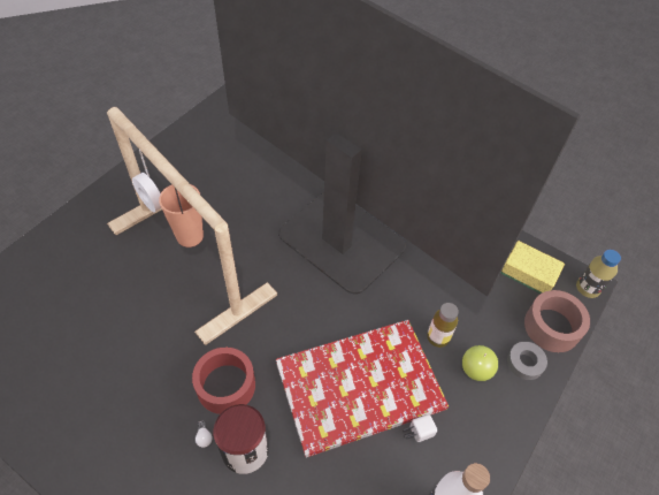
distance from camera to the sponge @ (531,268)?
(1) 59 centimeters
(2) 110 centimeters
2
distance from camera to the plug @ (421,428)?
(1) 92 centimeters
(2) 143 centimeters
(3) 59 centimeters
1
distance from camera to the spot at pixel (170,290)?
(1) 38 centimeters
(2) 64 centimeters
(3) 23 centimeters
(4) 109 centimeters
4
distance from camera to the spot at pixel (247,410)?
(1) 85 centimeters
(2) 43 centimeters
1
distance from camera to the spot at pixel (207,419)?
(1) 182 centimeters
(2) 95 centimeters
2
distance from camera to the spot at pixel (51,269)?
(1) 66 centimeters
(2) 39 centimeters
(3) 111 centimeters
3
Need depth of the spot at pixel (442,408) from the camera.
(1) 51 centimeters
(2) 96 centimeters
2
